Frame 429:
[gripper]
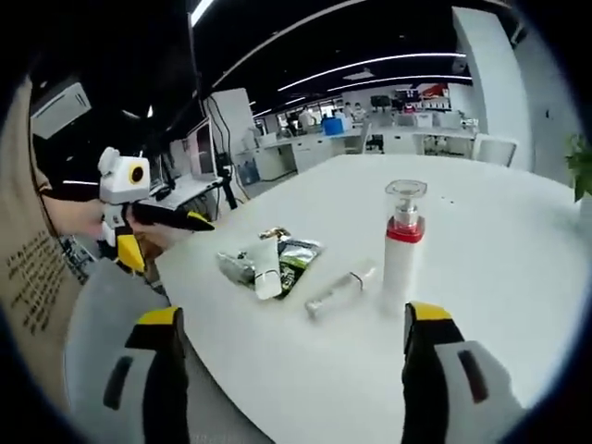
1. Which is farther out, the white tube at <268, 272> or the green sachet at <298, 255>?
the green sachet
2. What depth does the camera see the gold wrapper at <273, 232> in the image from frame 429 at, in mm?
512 mm
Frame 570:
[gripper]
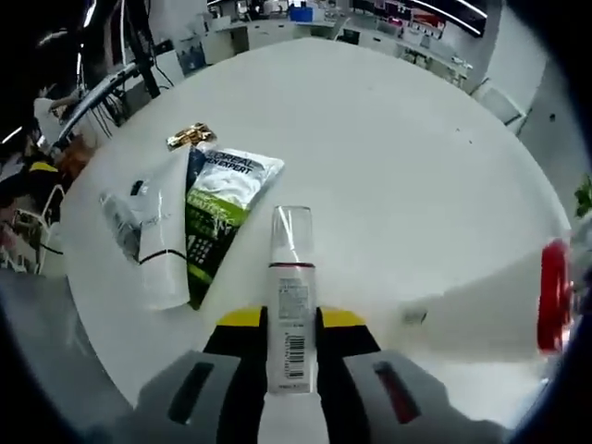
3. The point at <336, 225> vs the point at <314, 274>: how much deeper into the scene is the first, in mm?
51 mm
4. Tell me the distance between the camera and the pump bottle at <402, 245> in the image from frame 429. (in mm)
168 mm
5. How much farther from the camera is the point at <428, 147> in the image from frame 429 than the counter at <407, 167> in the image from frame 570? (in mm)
3359 mm
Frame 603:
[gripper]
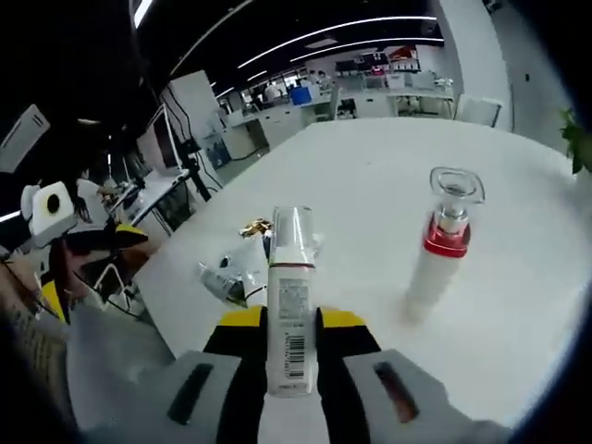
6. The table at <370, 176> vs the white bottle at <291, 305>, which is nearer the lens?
the white bottle
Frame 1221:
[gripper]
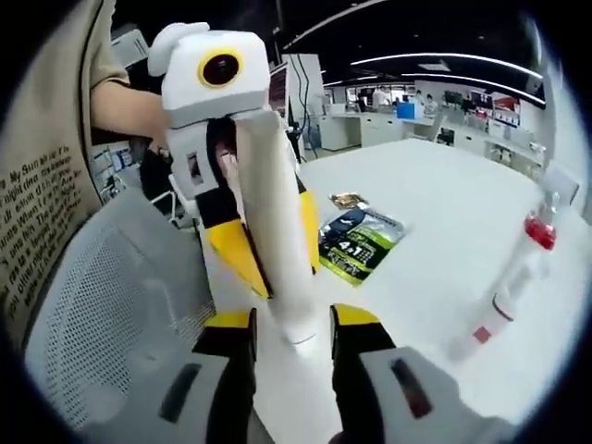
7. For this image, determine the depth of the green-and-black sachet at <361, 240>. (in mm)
278 mm
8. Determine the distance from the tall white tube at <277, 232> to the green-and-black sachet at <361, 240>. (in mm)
218 mm
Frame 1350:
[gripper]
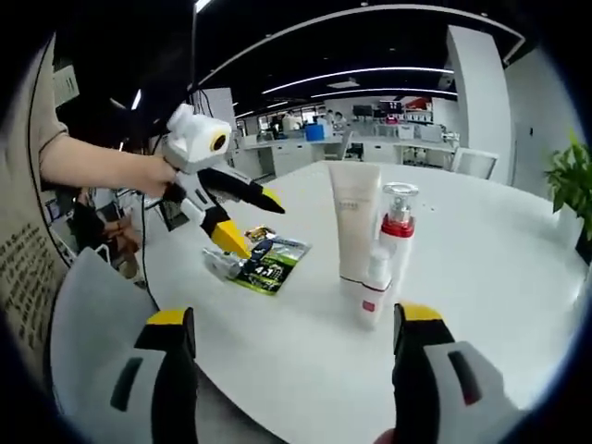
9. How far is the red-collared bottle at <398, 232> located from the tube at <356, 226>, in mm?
51 mm
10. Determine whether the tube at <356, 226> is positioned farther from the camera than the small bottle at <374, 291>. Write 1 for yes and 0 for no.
1
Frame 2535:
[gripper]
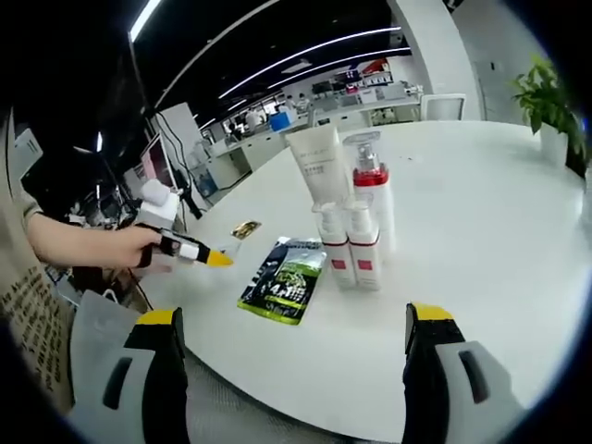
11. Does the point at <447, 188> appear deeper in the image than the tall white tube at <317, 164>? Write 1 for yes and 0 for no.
1
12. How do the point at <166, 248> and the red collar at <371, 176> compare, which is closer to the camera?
the red collar at <371, 176>
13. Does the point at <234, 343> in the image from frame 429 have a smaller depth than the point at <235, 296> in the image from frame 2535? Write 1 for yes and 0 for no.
1
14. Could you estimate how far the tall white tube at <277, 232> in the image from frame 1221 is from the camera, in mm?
89 mm
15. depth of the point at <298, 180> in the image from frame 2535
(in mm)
620 mm
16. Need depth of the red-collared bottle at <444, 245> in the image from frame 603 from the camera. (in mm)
104 mm
